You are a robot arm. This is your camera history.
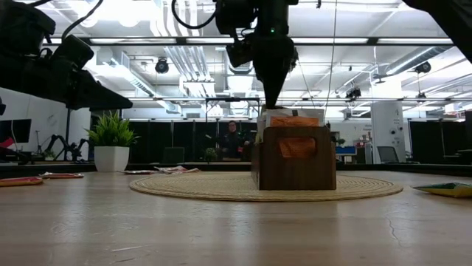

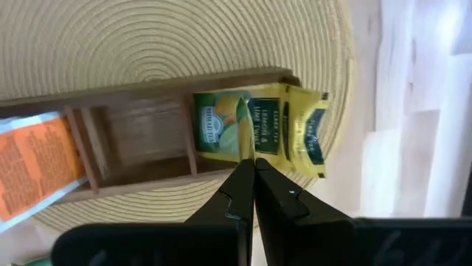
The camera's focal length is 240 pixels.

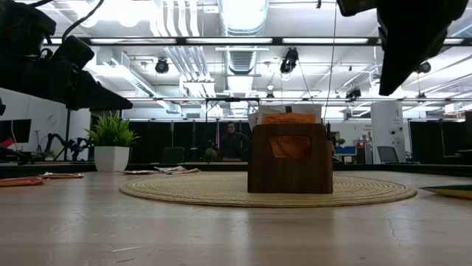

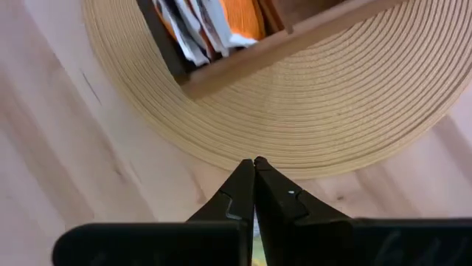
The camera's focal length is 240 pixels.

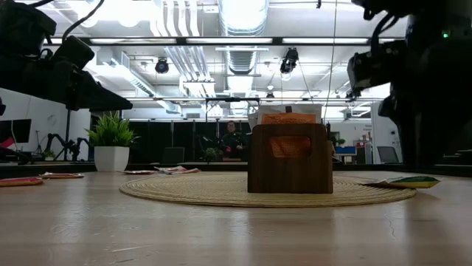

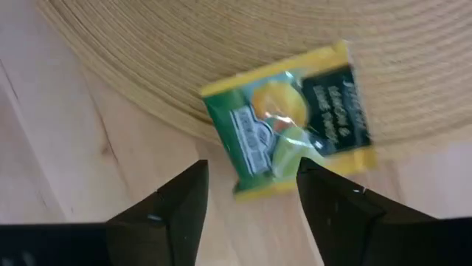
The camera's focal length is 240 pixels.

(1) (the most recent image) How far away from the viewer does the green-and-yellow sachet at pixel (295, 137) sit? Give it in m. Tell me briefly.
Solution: 0.13 meters from the camera.
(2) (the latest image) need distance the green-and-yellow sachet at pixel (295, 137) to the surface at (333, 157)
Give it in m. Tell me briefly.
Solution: Close to 0.02 meters.
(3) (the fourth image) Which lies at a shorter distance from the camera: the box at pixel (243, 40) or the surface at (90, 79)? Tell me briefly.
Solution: Pretty sure it's the box at pixel (243, 40).
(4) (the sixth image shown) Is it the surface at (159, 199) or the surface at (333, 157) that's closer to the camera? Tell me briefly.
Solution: I'd say the surface at (159, 199).
